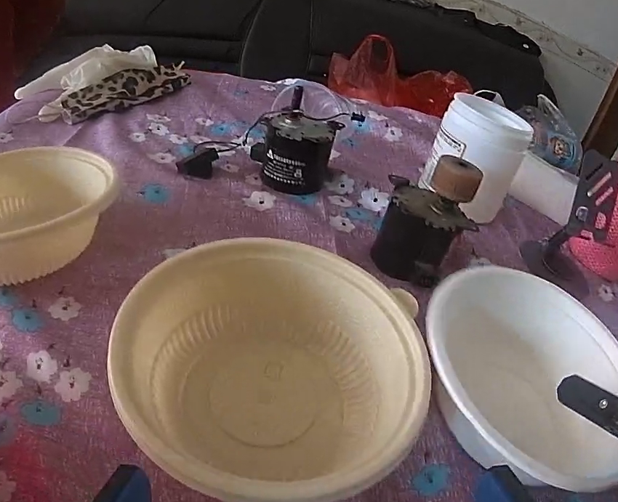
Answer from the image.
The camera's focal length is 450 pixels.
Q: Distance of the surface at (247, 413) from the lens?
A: approx. 0.212 m
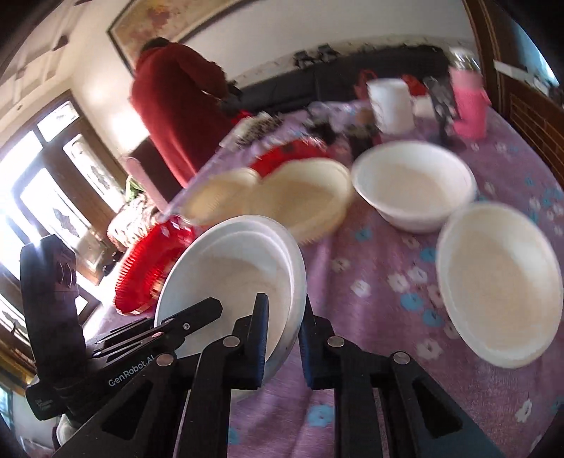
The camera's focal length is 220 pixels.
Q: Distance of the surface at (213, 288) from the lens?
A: approx. 0.179 m
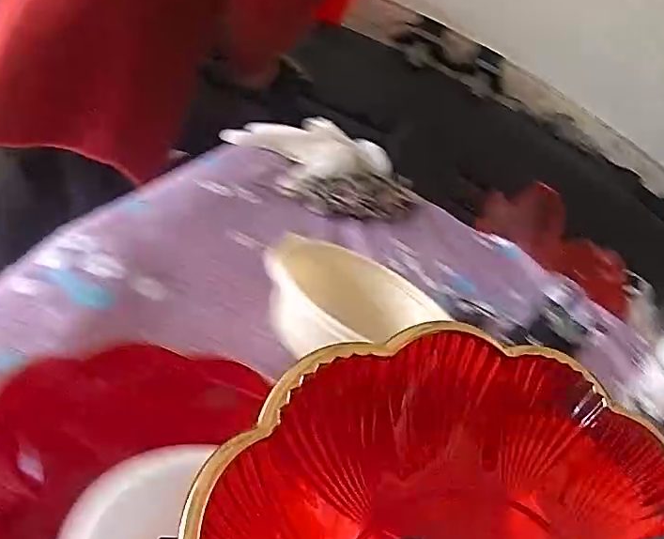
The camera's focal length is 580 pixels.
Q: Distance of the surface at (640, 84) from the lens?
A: approx. 1.580 m
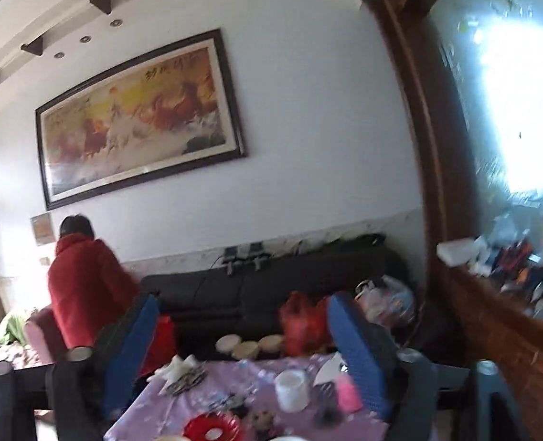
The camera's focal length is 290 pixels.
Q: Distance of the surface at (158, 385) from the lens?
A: approx. 0.910 m
